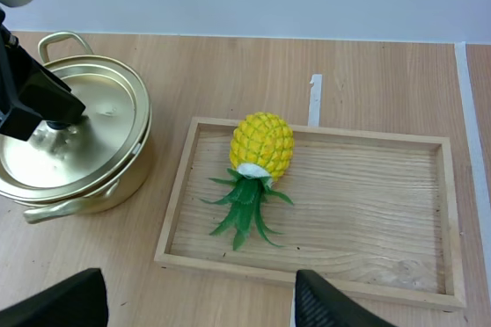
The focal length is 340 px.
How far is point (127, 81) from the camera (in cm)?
33.6
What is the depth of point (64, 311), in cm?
9.1
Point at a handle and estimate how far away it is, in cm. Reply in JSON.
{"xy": [79, 206], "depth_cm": 27.6}
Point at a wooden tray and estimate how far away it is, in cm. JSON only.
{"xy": [370, 223], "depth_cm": 31.8}
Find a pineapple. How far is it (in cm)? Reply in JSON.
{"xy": [260, 154], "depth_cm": 29.7}
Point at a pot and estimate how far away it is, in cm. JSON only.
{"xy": [84, 167], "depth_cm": 30.0}
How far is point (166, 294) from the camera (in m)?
0.318
